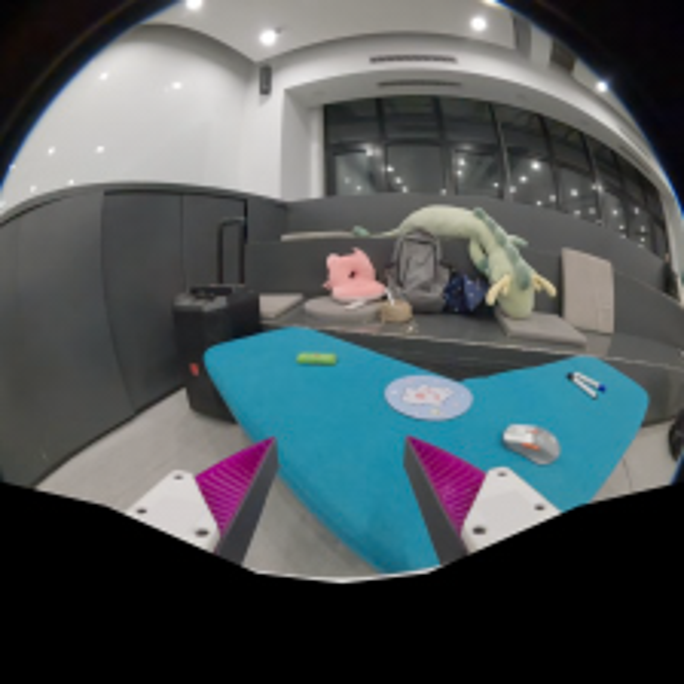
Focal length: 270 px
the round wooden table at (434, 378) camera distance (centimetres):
Not found
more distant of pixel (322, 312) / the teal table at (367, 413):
pixel (322, 312)
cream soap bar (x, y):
Not in view
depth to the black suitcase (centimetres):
90.7
